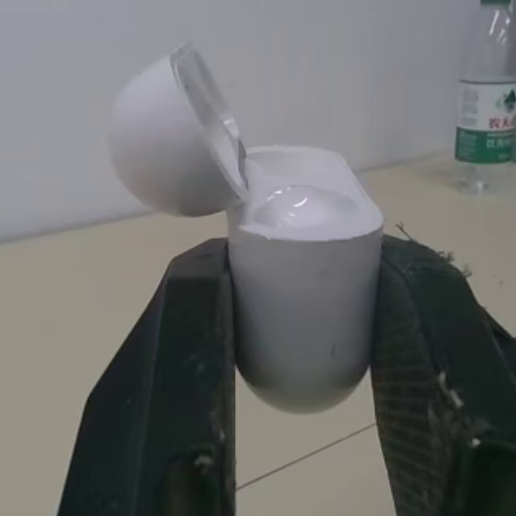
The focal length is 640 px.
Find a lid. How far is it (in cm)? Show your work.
Location: (177, 151)
Edges: (140, 74), (209, 214)
Size in the image = √((209 − 140)² + (214 − 74)²) = 156 px
Real size ≈ 2.0 cm
Distance from the camera = focal length × real size / size in the image = 640 × 2.0 / 156 = 8.2 cm
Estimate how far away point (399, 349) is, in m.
0.07
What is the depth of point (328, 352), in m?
0.08
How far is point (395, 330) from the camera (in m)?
0.08
